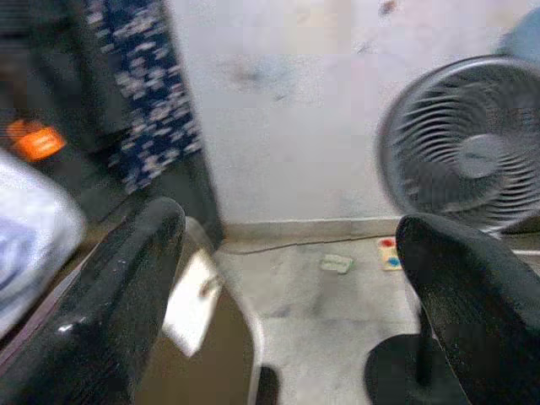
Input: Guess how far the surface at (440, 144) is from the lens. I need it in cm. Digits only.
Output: 50.0
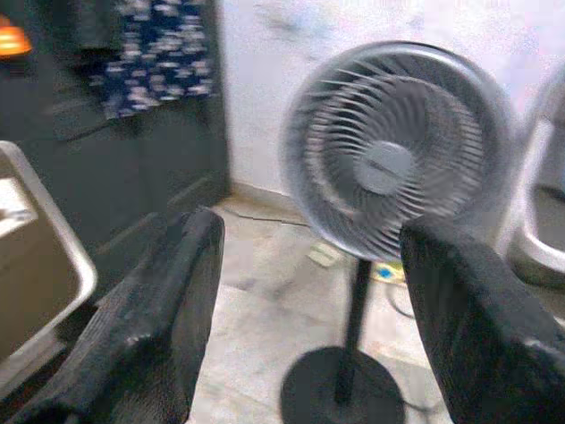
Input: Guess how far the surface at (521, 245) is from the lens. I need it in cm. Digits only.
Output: 79.7
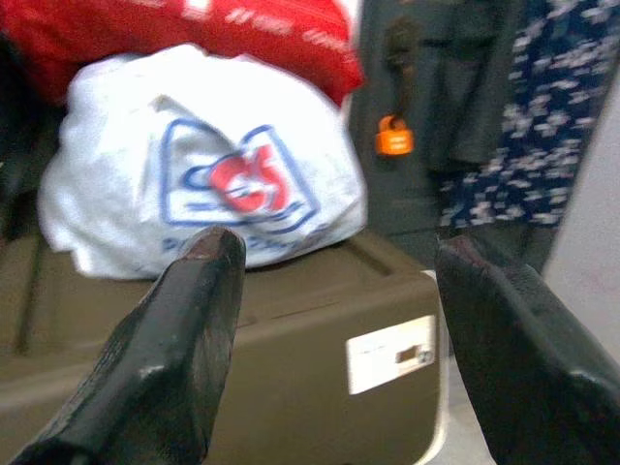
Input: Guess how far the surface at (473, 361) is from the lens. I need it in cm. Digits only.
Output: 8.1
